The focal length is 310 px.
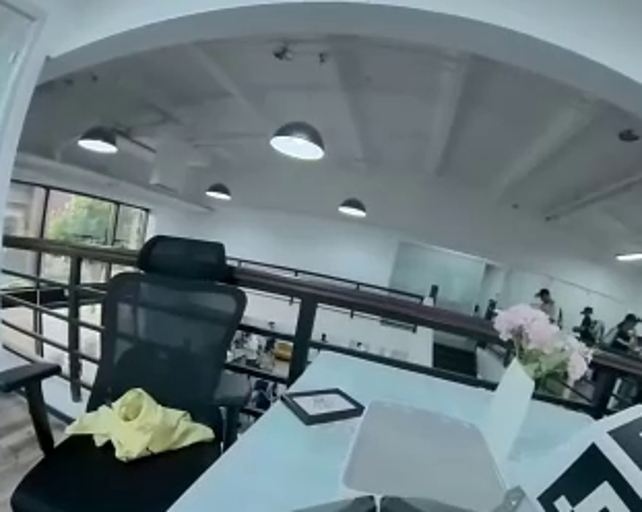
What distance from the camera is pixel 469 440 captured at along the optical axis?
375 millimetres

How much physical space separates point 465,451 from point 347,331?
482.0 cm

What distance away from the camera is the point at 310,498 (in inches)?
12.60

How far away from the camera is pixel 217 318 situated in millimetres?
1150

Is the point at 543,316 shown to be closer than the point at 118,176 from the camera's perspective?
Yes

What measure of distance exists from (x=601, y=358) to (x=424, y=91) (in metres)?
4.02

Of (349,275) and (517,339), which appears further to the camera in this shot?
(349,275)

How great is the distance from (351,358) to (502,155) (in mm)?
4928

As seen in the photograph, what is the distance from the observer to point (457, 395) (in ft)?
2.71

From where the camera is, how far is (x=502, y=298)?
4.91 meters

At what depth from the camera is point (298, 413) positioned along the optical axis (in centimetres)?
54.6

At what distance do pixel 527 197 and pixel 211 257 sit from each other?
5.75 metres

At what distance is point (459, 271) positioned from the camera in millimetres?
5213

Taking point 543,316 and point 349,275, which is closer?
point 543,316

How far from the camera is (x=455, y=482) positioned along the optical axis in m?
0.27

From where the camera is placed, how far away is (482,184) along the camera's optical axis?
535.2 cm

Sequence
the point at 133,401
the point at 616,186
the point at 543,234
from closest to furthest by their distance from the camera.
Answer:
1. the point at 133,401
2. the point at 616,186
3. the point at 543,234

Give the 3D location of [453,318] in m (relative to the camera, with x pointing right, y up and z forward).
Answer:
(0.472, -0.210, 1.034)

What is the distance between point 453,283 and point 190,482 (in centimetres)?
527.3

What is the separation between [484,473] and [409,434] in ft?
0.40

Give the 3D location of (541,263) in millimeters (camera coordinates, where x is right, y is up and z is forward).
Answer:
(3905, 82, 4825)

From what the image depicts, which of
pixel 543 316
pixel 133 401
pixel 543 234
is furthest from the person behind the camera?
pixel 543 234

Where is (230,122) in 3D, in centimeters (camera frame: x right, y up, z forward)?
(-158.1, 234.3, 556.1)
